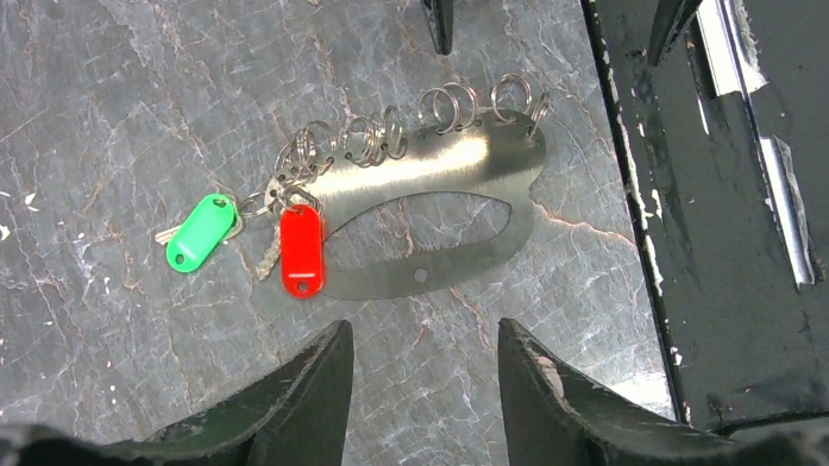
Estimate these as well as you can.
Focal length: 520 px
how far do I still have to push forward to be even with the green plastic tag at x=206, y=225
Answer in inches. 4.5 inches
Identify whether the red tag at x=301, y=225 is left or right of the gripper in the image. left
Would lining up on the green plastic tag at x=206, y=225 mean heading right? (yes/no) no
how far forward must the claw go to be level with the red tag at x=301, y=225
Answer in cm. 10.7 centimetres
